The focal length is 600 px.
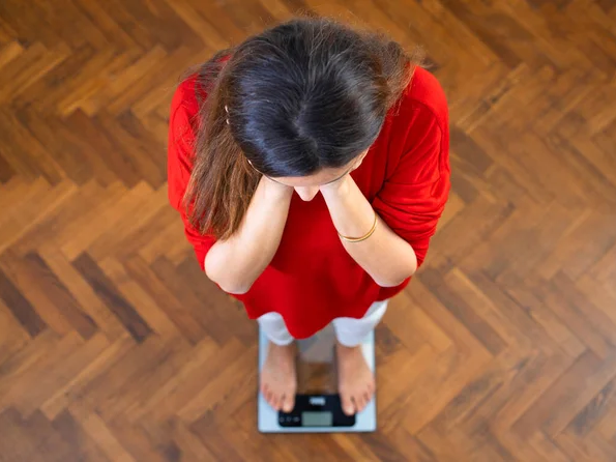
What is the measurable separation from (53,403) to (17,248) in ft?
1.37

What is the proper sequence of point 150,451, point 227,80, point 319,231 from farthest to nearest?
point 150,451, point 319,231, point 227,80

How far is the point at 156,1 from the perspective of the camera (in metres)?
1.73

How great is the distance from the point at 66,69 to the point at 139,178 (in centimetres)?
39

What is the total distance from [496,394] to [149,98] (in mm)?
1204

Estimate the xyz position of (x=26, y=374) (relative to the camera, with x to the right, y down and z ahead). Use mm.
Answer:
(-710, 362, 1513)

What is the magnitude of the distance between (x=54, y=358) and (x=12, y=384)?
117mm

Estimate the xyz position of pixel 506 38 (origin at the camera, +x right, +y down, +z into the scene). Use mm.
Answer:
(560, -541, 1689)

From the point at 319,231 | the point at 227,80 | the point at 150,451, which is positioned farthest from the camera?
the point at 150,451

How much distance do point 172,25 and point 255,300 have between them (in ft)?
3.44

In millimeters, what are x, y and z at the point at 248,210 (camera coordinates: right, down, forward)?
(-74, -25, 756)

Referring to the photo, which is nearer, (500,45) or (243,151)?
(243,151)

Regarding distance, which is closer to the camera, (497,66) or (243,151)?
(243,151)

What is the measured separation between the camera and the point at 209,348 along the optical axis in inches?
60.0

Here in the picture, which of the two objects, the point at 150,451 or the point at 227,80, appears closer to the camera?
the point at 227,80

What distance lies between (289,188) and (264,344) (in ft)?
2.90

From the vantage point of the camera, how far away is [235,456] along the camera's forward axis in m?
1.46

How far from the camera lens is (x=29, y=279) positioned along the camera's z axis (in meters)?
1.57

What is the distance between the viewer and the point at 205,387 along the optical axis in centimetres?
150

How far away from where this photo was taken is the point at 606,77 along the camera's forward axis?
5.45 ft

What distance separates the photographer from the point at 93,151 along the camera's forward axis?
163cm

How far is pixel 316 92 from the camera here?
1.79 feet

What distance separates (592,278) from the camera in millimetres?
1546
